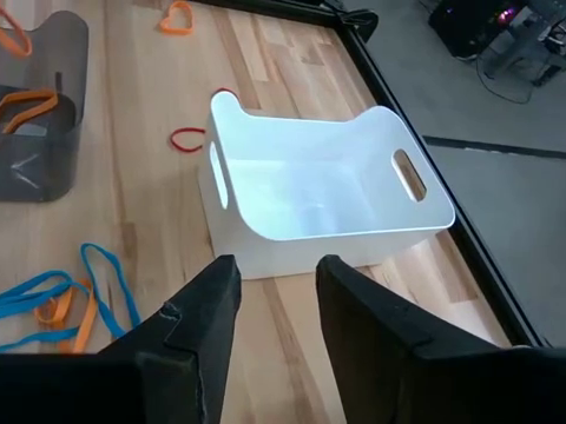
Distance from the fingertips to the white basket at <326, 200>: 0.287 m.
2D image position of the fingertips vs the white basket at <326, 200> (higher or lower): Lower.
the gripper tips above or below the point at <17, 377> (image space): Above.
